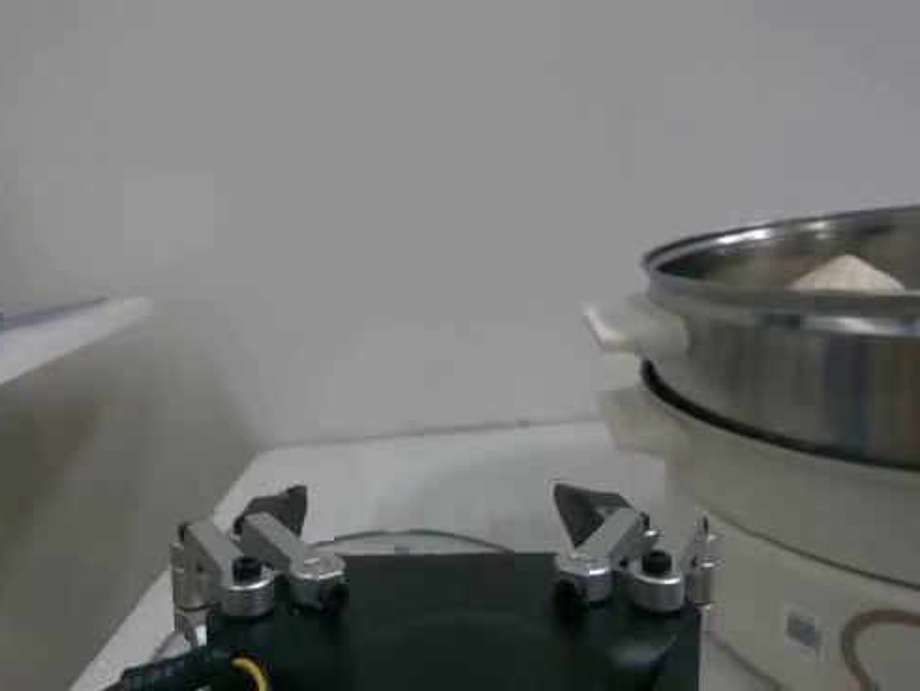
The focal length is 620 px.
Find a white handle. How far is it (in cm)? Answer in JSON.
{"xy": [633, 327], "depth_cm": 33.3}
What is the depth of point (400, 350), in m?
0.71
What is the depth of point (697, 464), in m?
0.33
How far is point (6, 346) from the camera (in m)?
0.48
